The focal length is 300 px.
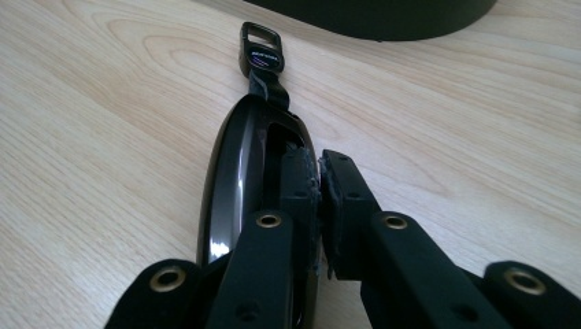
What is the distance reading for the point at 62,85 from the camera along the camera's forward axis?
151mm

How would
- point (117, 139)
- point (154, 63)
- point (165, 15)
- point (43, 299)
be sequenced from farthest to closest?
1. point (165, 15)
2. point (154, 63)
3. point (117, 139)
4. point (43, 299)

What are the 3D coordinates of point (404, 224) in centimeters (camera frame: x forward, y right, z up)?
(6.9, 2.6, -1.4)

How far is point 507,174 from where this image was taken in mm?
119

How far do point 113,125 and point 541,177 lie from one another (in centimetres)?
18.5

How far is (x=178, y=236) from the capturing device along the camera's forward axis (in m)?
0.110

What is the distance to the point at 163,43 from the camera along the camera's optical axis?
6.48 inches

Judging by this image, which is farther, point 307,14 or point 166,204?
point 307,14

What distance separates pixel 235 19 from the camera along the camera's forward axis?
17.3 cm

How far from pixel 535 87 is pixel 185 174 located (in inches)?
6.55

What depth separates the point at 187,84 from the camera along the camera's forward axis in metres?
0.149

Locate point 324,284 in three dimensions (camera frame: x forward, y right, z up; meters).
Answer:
(0.102, 0.012, -0.041)

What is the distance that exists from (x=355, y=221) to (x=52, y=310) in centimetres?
10.5

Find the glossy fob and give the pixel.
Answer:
(236, 165)

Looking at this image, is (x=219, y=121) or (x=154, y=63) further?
(x=154, y=63)

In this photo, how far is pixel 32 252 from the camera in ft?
0.359

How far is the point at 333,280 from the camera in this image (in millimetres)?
102
